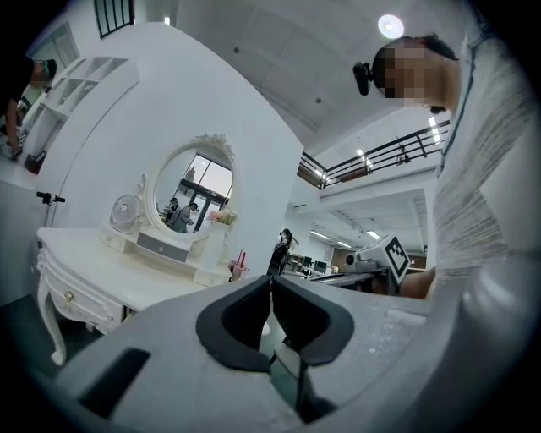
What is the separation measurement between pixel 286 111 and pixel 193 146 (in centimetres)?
519.8

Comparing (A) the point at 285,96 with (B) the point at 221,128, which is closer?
(B) the point at 221,128

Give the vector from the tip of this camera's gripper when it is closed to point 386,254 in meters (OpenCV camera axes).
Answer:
(0.160, 0.005, 0.034)

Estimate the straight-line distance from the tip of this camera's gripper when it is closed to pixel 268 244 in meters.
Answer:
0.821

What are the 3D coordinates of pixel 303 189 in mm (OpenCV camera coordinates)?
(818, -617, 3177)

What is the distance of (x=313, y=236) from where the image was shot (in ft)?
17.211

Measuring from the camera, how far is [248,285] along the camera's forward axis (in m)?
0.087

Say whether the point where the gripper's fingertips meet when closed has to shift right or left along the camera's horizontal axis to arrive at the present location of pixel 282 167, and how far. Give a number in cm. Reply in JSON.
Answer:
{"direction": "right", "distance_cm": 8.9}

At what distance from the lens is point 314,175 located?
355.2 cm

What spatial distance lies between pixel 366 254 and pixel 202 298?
23.5 centimetres

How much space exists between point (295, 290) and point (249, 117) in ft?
3.904

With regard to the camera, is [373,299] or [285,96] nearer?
[373,299]

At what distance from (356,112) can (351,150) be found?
1.473 m

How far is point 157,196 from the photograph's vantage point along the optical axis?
61.0 cm

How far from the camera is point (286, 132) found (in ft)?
3.534

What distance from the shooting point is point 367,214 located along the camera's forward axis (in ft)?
11.074

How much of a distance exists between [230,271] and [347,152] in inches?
220.10

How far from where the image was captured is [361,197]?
226.8 cm

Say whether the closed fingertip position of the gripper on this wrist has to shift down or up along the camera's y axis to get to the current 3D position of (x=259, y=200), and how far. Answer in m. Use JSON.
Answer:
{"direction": "up", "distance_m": 0.152}

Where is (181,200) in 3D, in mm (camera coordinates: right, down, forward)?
(-541, -84, 678)

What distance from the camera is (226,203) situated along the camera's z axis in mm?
760

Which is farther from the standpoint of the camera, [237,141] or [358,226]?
[358,226]

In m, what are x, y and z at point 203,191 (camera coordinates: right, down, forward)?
(-0.422, -0.140, 0.738)

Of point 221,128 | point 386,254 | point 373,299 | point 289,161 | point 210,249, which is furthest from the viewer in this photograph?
point 289,161

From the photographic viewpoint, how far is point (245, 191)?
84.6cm

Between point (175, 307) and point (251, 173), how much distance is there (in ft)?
2.924

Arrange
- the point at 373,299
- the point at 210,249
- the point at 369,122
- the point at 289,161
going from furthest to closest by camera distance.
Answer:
the point at 369,122 → the point at 289,161 → the point at 210,249 → the point at 373,299
